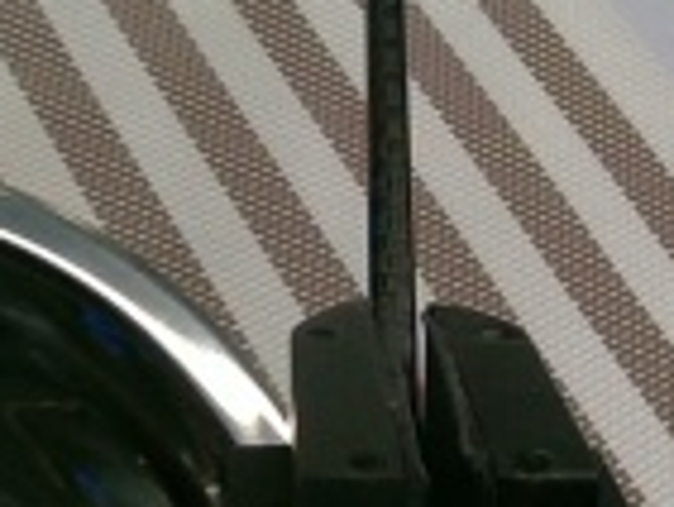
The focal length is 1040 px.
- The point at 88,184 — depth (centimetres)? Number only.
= 18.8
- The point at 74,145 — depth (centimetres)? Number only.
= 19.1
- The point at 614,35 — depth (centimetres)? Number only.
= 22.1
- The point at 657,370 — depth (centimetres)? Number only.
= 18.8
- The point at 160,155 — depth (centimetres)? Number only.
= 19.3
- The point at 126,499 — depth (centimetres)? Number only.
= 13.2
